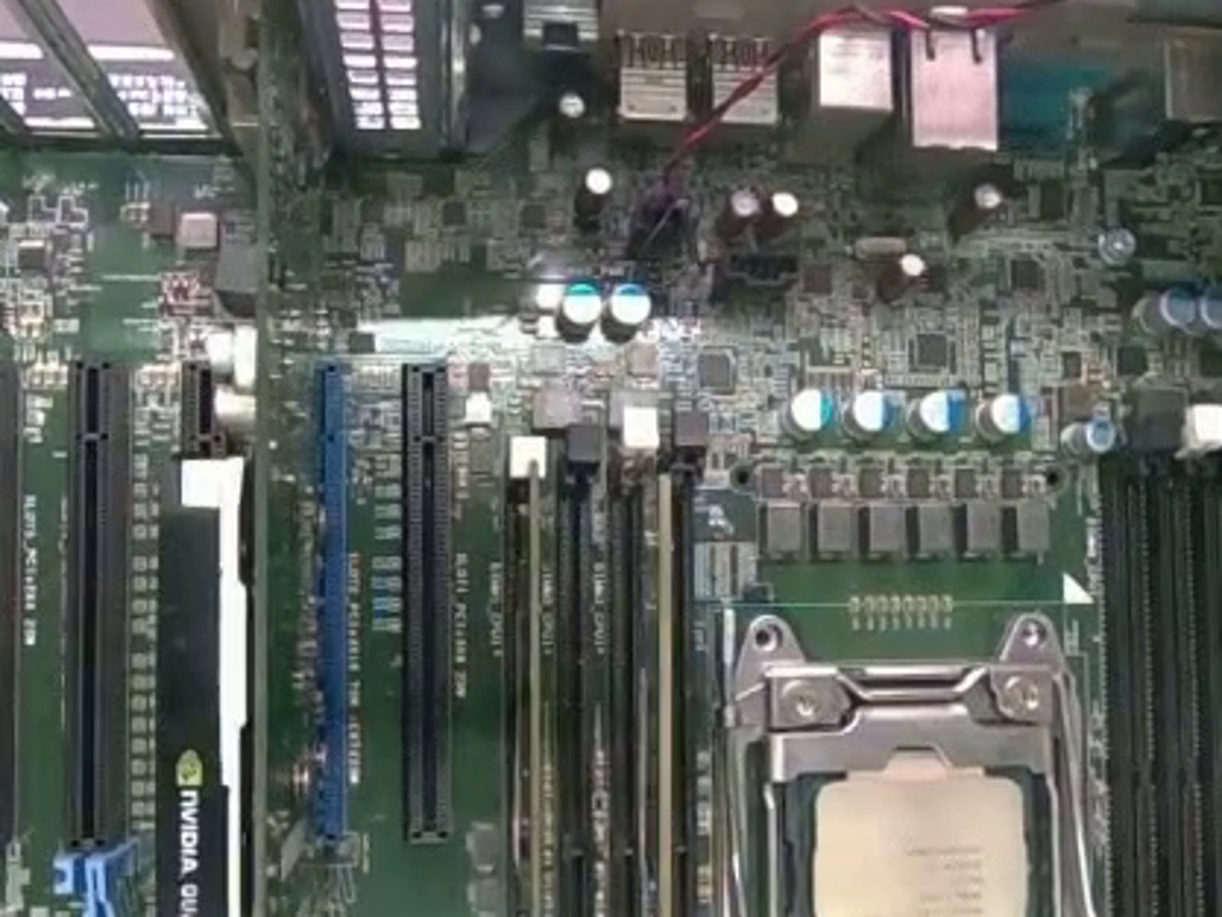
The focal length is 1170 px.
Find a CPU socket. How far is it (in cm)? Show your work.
Position in the image: (915, 909)
Edge pixels: (719, 848), (1085, 848)
Size in the image = 1085 - 719 = 366 px
True size ~ 7.6 cm
Distance from the camera = focal length * true size / size in the image = 1170 * 7.6 / 366 = 24.3 cm
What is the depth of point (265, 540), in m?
0.154
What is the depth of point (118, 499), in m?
0.218
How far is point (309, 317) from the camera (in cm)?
19.2
